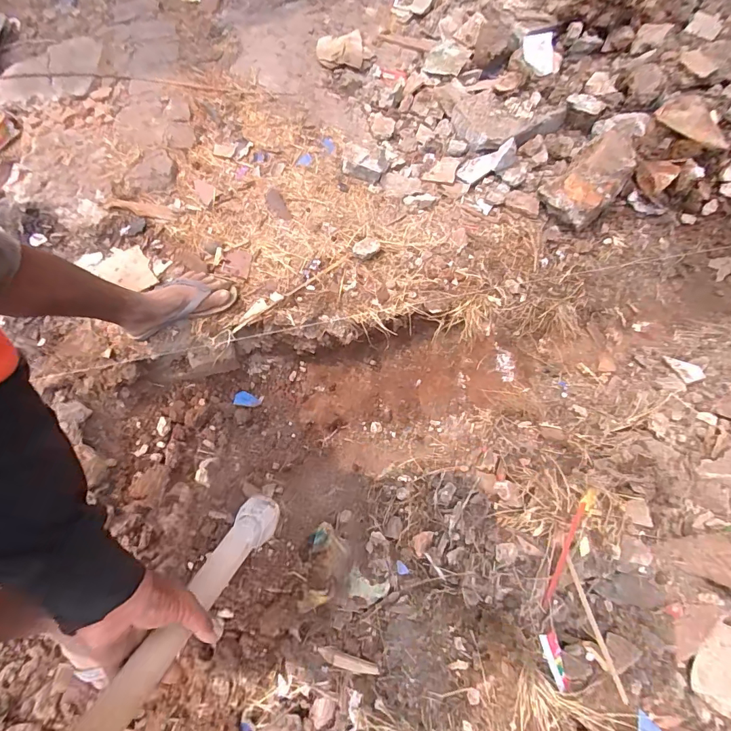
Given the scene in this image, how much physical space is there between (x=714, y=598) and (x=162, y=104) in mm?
1846

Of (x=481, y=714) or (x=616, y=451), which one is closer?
(x=481, y=714)

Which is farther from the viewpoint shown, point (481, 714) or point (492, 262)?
point (492, 262)

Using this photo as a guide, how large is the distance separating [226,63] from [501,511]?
172.0 centimetres

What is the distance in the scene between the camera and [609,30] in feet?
4.26

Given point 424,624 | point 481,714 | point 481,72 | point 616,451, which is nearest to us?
point 481,714

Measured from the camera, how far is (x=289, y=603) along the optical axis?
0.61 metres

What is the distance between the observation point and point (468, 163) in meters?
1.26

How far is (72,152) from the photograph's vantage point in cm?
130.1

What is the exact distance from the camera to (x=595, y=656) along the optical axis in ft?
2.08

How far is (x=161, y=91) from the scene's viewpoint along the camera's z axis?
4.600 ft

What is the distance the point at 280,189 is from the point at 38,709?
1.23 meters

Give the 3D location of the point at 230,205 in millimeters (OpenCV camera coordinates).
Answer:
(-389, -462, 1218)

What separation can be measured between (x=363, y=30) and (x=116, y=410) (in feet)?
5.10

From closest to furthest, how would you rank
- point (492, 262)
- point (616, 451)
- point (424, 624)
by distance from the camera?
1. point (424, 624)
2. point (616, 451)
3. point (492, 262)

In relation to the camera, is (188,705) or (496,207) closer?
(188,705)

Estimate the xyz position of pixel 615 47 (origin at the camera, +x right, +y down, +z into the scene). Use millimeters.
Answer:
(775, -988, 1308)

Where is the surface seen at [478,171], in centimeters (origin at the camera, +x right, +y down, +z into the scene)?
(33.3, -57.3, 124.4)

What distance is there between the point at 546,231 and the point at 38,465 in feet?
3.98

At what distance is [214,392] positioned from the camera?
1158 mm

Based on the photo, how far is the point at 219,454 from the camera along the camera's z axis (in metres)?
1.11

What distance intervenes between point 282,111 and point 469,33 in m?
0.68

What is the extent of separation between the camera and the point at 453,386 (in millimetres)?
1136
